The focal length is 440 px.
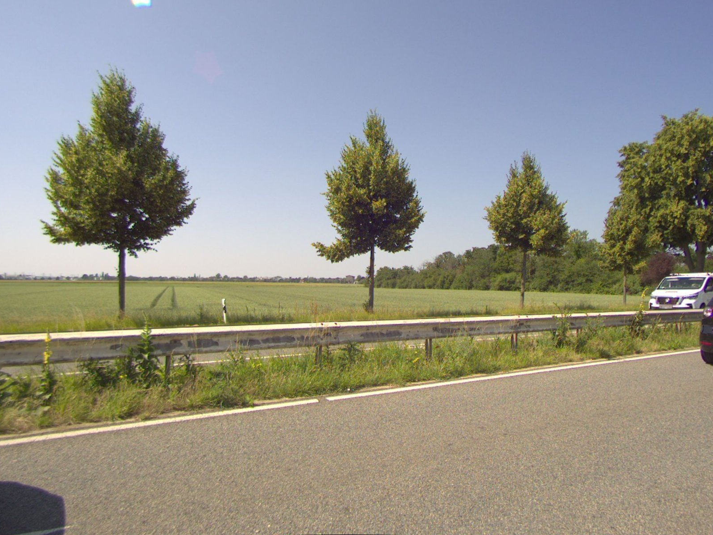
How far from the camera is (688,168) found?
39064mm

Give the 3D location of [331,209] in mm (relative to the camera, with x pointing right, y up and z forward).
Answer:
(-1431, 3140, 24965)

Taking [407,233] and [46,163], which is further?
[407,233]

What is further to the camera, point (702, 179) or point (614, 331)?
point (702, 179)

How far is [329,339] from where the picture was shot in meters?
6.13

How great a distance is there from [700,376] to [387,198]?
17.4 meters

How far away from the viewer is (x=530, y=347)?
779 cm

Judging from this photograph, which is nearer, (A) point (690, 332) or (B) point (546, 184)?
(A) point (690, 332)

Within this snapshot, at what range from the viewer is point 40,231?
16230 mm

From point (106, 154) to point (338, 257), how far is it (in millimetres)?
11808

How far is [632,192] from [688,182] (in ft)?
22.5

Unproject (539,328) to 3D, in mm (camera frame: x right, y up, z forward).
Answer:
(3365, -1074, 8098)

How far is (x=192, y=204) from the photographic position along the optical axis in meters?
20.3

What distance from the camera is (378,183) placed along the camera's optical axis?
73.7ft

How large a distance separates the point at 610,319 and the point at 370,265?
1562cm

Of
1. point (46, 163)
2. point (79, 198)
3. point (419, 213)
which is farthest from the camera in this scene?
point (419, 213)

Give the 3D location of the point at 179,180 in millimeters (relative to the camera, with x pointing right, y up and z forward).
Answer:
(-7663, 3606, 18958)

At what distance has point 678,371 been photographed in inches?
276

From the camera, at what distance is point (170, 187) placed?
17.8m

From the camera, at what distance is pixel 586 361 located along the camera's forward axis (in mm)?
7535

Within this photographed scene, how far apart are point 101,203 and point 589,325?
1587 centimetres

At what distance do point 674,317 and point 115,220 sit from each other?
1823cm

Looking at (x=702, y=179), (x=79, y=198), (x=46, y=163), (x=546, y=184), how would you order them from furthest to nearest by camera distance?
(x=702, y=179) → (x=546, y=184) → (x=46, y=163) → (x=79, y=198)
